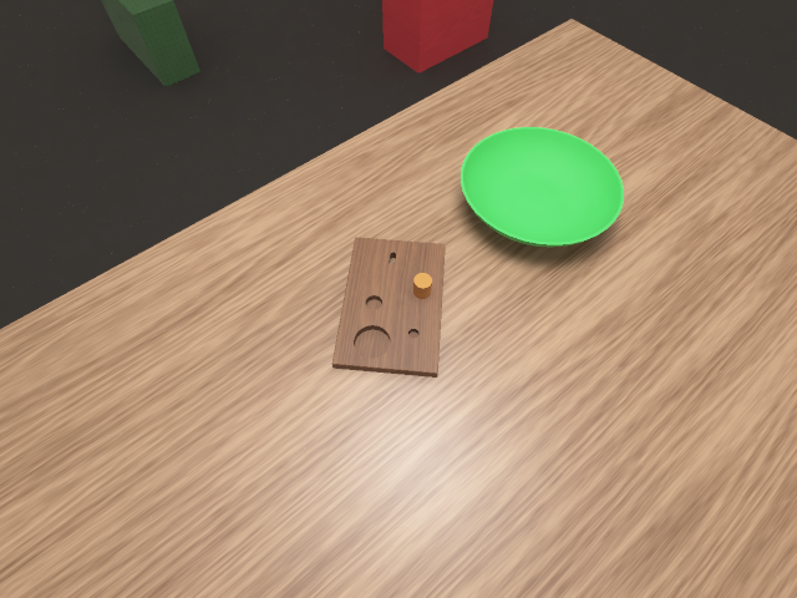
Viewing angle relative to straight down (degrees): 31
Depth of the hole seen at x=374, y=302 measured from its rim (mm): 8
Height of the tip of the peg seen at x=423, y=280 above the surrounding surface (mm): 19
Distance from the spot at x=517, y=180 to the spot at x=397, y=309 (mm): 223
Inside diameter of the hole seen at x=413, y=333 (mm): 10
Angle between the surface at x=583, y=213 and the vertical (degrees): 61
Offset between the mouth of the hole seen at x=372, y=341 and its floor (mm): 9
